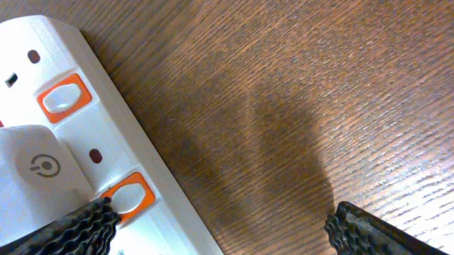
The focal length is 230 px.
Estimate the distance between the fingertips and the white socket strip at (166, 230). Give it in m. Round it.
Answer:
0.03 metres.
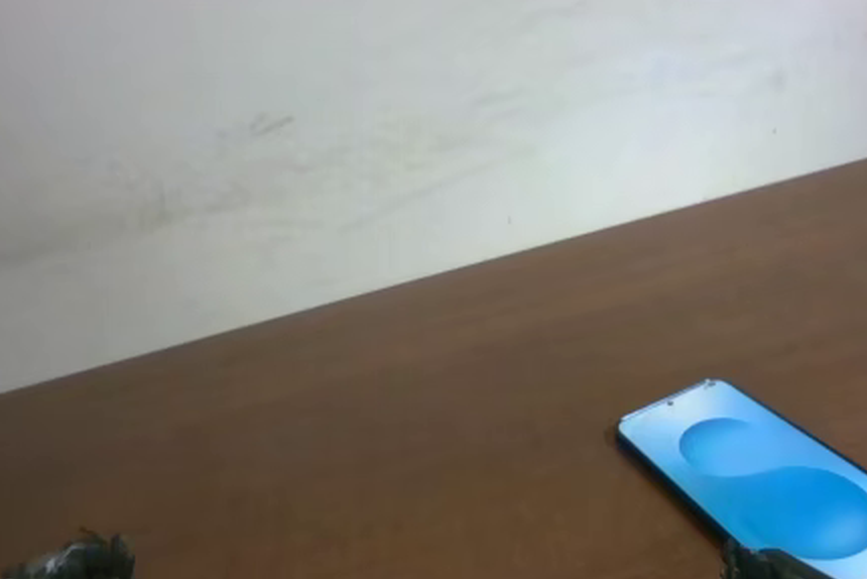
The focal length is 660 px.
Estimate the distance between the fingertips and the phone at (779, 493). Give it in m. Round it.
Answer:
0.26 metres.
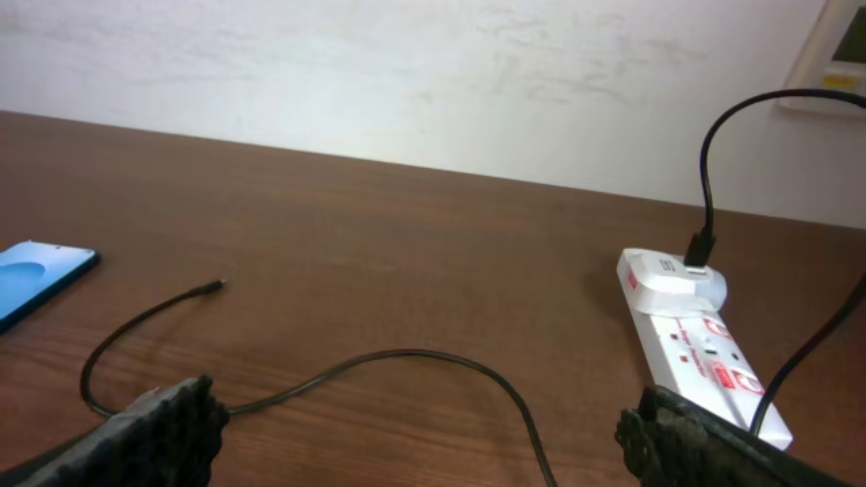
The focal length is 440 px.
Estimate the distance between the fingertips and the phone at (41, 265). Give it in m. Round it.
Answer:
0.41 metres.
